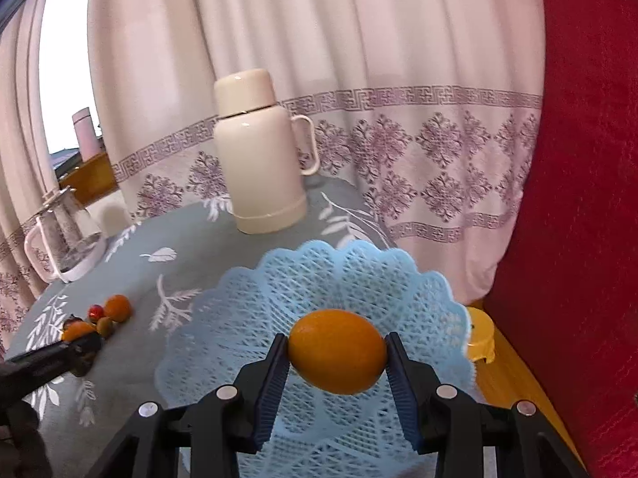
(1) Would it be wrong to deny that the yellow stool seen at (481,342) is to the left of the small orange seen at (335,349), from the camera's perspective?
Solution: No.
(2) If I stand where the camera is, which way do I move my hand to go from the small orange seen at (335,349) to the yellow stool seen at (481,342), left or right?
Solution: Right.
